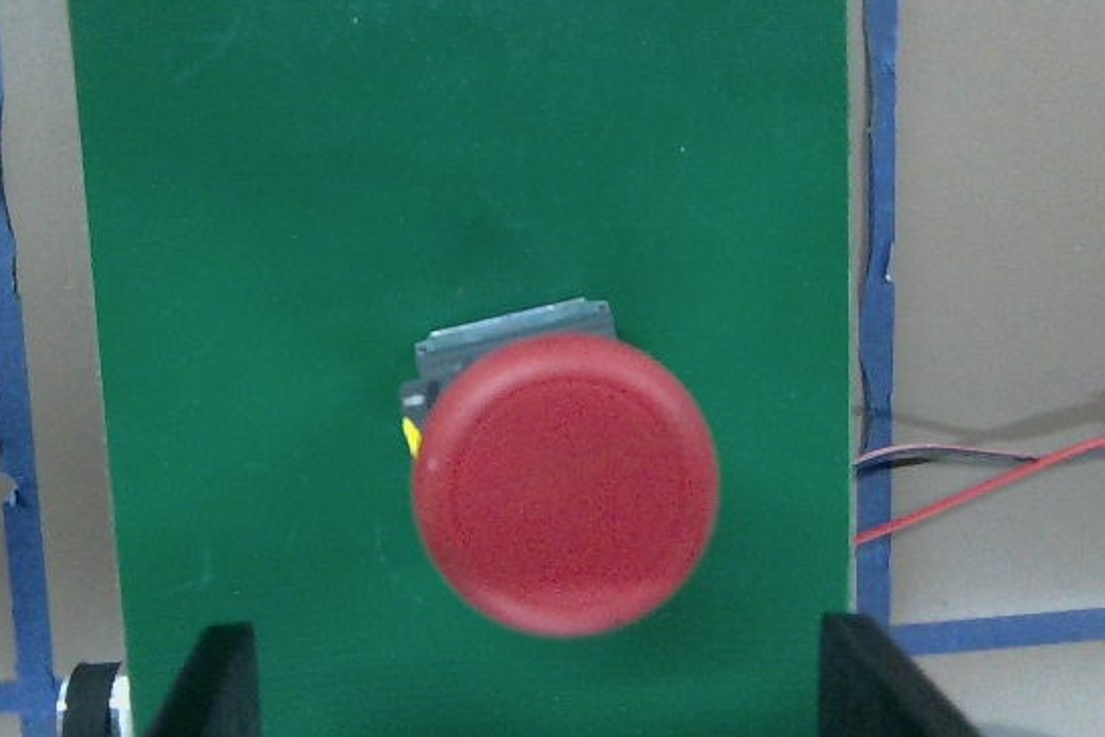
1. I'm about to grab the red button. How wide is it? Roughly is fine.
5 cm.
